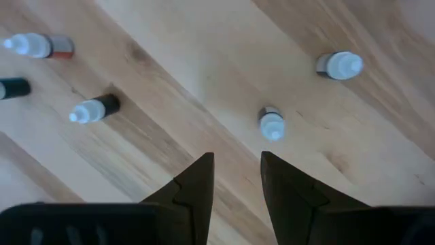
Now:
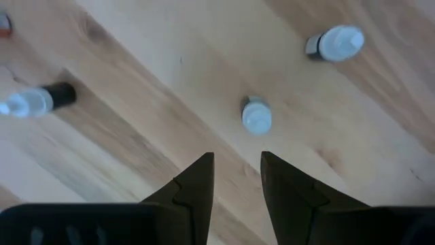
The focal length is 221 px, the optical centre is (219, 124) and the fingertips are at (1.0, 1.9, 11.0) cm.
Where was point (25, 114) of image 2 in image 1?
[86, 121]
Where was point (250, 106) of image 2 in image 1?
[266, 116]
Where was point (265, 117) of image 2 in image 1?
[280, 125]
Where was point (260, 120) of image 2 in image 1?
[276, 128]
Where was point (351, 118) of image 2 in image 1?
[357, 128]
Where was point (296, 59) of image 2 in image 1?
[307, 76]
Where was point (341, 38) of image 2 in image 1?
[344, 63]
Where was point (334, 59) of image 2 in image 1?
[338, 78]
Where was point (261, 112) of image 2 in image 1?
[276, 121]
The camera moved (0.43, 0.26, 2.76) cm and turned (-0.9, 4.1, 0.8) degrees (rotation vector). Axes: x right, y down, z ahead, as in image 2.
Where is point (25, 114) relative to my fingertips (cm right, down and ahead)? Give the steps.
Same point in image 1: (86, 121)
Lens distortion: small
Corrected for the turn = (86, 121) rotated by (0.9, -4.1, -0.8) degrees = (63, 119)
Shift in x = 63 - 25 = 38 px
Pixels from centre = 63 - 219 = -156 px
Depth = (focal length × move right - pixels from centre × move ahead) / shift = (221 × 0.43 - (-156) × 2.76) / 38 = (95.03 - (-430.56)) / 38 = 525.59 / 38 = 13.8 cm
Right of the camera ≈ -12.3 cm
Down from the camera ≈ -0.6 cm
From the fingertips = (right, down, depth) - fingertips = (-12.3, -0.6, 13.8) - (1.0, 1.9, 11.0) = (-13.3, -2.5, 2.8) cm
Between the fingers? no
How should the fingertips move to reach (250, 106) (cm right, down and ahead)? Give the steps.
Same point in image 1: (266, 116)
Lens distortion: small
Corrected for the turn = (266, 116) rotated by (0.9, -4.1, -0.8) degrees = (250, 112)
Shift in y = 112 - 106 = 6 px, too small to triangulate
Estimated depth ≈ 13.1 cm
Right of the camera = (x - centre x) × depth / focal length = (250 - 219) × 13.1 / 221 = 1.8 cm
Down from the camera = (y - centre y) × depth / focal length = (106 - 124) × 13.1 / 221 = -1.1 cm
From the fingertips = (right, down, depth) - fingertips = (1.8, -1.1, 13.1) - (1.0, 1.9, 11.0) = (0.8, -3.0, 2.1) cm
Between the fingers? no
